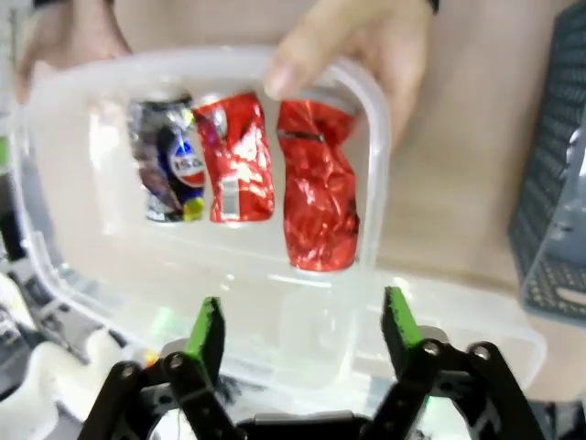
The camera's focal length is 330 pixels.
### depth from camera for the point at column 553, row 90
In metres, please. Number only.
0.240

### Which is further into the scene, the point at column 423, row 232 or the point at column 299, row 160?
point at column 423, row 232

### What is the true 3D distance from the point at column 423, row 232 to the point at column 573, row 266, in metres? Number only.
0.217

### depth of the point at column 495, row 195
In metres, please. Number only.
0.332

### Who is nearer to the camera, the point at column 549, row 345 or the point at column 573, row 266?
point at column 573, row 266

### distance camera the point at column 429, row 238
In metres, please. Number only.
0.382

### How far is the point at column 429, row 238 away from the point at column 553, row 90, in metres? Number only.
0.229

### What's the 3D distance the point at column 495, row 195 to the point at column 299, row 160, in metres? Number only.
0.259

